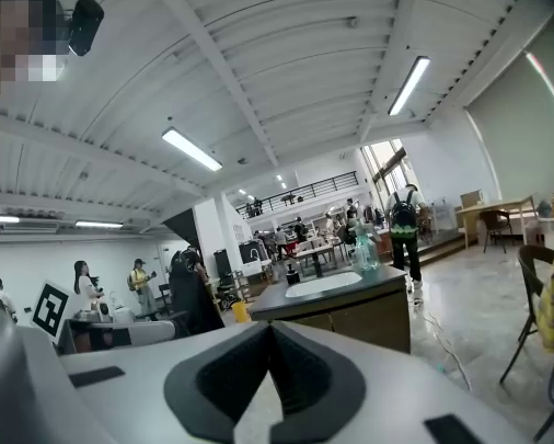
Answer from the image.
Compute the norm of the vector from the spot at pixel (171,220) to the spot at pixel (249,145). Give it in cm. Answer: ~337.8 centimeters
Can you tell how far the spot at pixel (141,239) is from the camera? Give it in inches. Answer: About 157.8 inches.
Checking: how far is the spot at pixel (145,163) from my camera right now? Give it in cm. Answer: Roughly 215.9 centimeters from the viewpoint.
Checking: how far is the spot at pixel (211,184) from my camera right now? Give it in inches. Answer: Looks like 145.7 inches.
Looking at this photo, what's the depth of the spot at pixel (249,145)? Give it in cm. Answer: The depth is 278.7 centimeters.
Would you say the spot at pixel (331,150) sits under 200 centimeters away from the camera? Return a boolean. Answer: False
